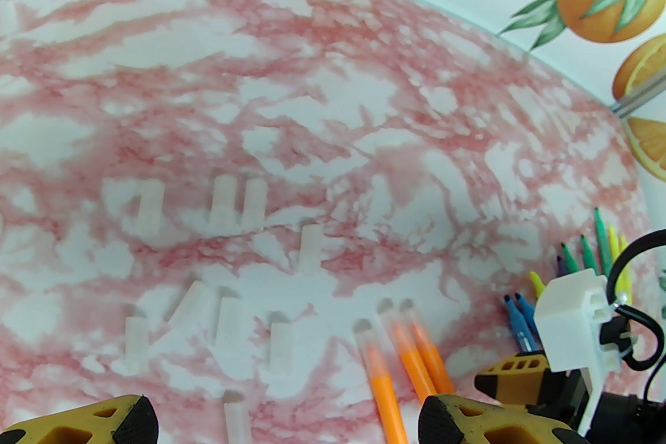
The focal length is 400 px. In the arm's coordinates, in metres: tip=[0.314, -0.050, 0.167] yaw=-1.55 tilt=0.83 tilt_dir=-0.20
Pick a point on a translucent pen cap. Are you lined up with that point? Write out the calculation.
Translucent pen cap: pixel (374, 360)
Where the gripper would land if lowered straight down: (207, 375)
Error right in the image ≈ 0.121 m
Error up in the image ≈ 0.007 m
Image right, in the arm's axes = (cos(yaw), sin(yaw)) = (cos(-1.55), sin(-1.55)) = (0.021, -1.000)
Image up, in the arm's axes = (-sin(yaw), cos(yaw)) = (1.000, 0.021)
Move = error right * image right + error up * image up = 0.121 * (0.021, -1.000) + 0.007 * (1.000, 0.021) = (0.010, -0.121) m
New position = tip + move = (0.314, -0.050) + (0.010, -0.121) = (0.324, -0.171) m
Distance to move = sqrt(0.010^2 + (-0.121)^2) = 0.121 m
Lined up (within 0.02 m)? 0.121 >= 0.02, so no
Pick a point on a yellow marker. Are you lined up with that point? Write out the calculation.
Yellow marker: pixel (536, 280)
Where the gripper would land if lowered straight down: (207, 375)
Error right in the image ≈ 0.317 m
Error up in the image ≈ 0.068 m
Image right, in the arm's axes = (cos(yaw), sin(yaw)) = (cos(-1.55), sin(-1.55)) = (0.021, -1.000)
Image up, in the arm's axes = (-sin(yaw), cos(yaw)) = (1.000, 0.021)
Move = error right * image right + error up * image up = 0.317 * (0.021, -1.000) + 0.068 * (1.000, 0.021) = (0.075, -0.316) m
New position = tip + move = (0.314, -0.050) + (0.075, -0.316) = (0.389, -0.366) m
Distance to move = sqrt(0.075^2 + (-0.316)^2) = 0.325 m
Lined up (within 0.02 m)? 0.325 >= 0.02, so no
